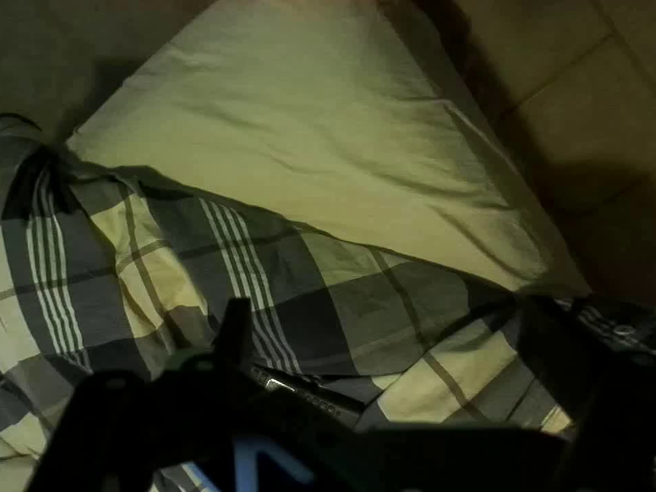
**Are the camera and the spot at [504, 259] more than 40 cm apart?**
Yes

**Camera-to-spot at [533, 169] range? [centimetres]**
115.1

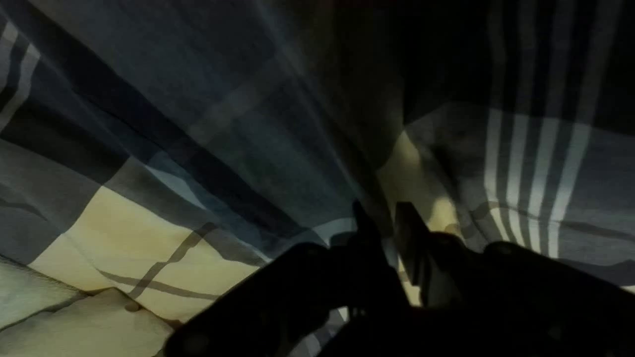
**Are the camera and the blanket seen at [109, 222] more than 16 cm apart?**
Yes

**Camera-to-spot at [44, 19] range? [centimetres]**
11.9

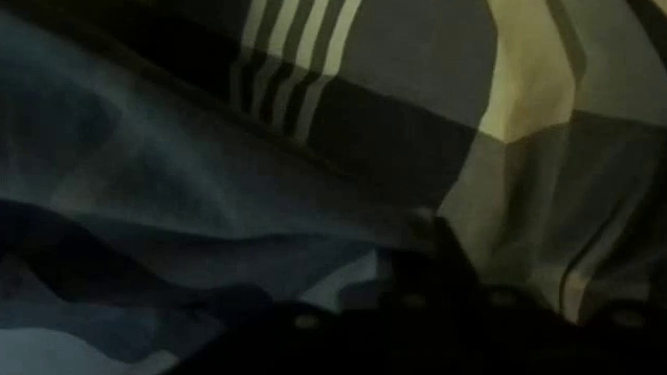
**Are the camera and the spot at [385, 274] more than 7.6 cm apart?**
Yes

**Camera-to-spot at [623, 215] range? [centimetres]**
33.8

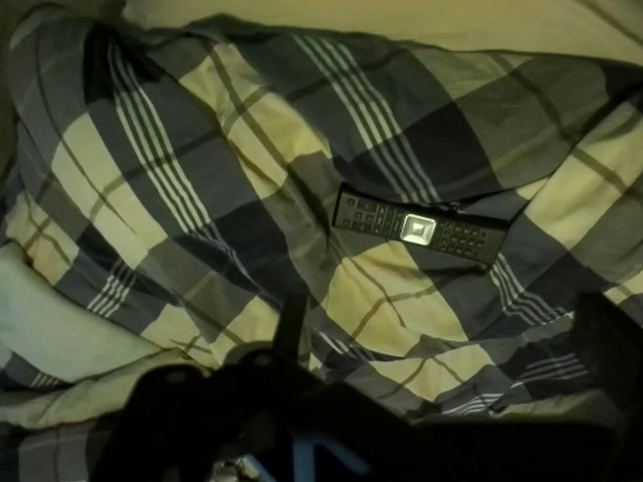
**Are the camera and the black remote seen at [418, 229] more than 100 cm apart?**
No

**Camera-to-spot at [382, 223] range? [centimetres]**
53.5

